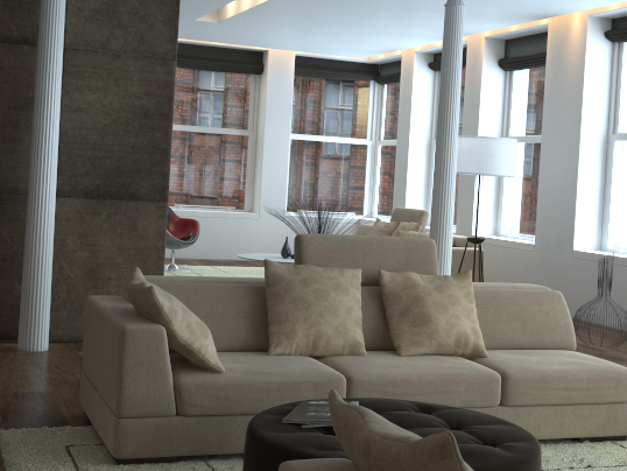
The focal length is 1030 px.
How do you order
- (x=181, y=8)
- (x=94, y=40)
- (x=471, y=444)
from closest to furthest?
(x=471, y=444) < (x=94, y=40) < (x=181, y=8)

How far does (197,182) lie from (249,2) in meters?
4.19

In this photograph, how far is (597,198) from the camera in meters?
10.2

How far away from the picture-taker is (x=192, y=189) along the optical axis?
14.7 meters

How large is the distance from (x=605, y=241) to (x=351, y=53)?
5357 millimetres

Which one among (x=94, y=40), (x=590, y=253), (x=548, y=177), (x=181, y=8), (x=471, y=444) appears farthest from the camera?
(x=181, y=8)

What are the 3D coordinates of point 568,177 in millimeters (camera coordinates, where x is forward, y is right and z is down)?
(10296, 2560, -580)

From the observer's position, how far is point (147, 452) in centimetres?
429

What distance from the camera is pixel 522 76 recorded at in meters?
11.8

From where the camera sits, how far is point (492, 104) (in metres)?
12.1

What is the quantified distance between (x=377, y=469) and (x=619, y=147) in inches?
338

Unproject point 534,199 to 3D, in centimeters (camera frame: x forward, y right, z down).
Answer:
(1146, 247, -40)

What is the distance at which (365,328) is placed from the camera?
204 inches

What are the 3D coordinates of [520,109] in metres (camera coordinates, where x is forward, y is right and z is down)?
(11.86, 2.40, -1.47)

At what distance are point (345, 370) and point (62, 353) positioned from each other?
108 inches

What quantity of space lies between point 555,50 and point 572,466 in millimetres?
6789

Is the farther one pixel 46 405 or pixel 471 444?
pixel 46 405

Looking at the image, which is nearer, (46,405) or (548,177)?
(46,405)

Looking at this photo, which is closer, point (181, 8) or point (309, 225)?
point (181, 8)

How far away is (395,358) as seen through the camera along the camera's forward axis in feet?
16.3

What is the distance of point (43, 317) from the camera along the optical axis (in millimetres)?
6810

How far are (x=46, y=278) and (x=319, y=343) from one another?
259 cm

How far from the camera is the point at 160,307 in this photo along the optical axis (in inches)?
169
